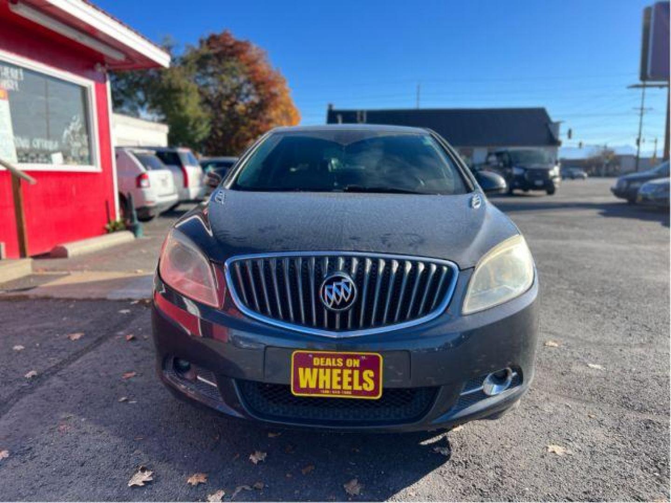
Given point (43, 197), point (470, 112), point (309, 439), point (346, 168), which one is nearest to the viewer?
point (309, 439)

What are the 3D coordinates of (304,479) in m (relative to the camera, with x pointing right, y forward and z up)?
(-0.14, 2.09, -1.00)

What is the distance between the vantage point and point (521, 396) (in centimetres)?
208

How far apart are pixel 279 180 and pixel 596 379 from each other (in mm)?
2431

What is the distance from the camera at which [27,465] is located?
217 cm

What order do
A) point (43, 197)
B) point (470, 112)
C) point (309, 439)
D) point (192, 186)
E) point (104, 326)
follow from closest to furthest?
point (309, 439) < point (104, 326) < point (43, 197) < point (192, 186) < point (470, 112)

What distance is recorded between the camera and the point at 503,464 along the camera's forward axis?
221cm

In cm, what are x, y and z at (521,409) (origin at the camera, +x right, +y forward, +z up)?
(105, 271, -89)

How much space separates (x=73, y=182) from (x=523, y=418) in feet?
23.7

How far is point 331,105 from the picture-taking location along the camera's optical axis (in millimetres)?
63250

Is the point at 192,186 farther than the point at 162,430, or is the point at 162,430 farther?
the point at 192,186

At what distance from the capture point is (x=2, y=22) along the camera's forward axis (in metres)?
5.96

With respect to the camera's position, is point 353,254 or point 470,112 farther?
point 470,112

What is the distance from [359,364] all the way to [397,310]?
0.86 ft

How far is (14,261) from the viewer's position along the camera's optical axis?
5.50m

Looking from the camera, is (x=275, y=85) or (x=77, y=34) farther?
(x=275, y=85)

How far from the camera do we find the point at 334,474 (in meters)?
2.13

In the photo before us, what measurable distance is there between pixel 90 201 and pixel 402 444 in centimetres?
723

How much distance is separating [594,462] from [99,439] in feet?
7.80

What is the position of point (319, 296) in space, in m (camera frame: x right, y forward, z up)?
(-0.06, 1.91, -0.18)

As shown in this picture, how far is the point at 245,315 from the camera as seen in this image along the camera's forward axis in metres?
1.94

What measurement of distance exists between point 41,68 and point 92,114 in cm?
128

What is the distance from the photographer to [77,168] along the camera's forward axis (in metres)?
7.50
